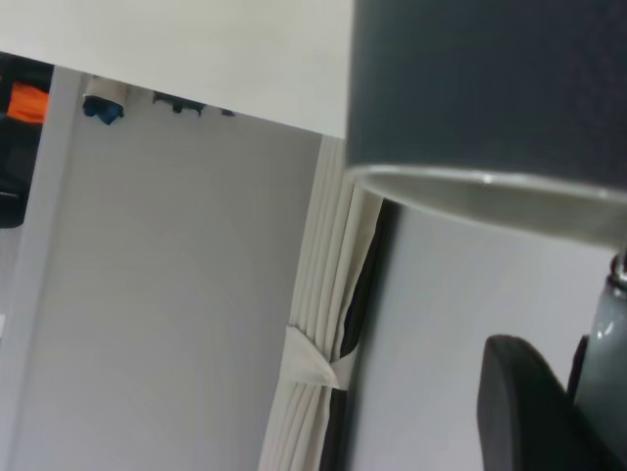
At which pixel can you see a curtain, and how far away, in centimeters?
(319, 363), 119.9 centimeters

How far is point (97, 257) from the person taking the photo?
4.598 ft

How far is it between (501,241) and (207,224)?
836 mm

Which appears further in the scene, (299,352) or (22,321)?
(22,321)

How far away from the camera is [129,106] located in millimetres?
1374

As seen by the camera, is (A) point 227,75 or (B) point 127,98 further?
(B) point 127,98

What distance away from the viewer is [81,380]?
1429mm

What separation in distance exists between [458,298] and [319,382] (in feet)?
1.48

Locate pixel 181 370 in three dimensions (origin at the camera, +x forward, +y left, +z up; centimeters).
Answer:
(146.9, 33.8, -31.2)

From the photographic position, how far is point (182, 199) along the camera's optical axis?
1.42 m

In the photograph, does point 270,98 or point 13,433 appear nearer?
point 270,98

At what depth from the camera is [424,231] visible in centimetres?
102.1

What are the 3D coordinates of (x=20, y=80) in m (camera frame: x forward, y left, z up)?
(2.716, 1.344, 0.725)

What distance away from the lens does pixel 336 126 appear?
0.57 metres

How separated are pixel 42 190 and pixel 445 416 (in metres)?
1.02

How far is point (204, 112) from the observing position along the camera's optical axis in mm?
1405

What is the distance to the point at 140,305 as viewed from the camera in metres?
1.43

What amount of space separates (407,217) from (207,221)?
1.767 ft
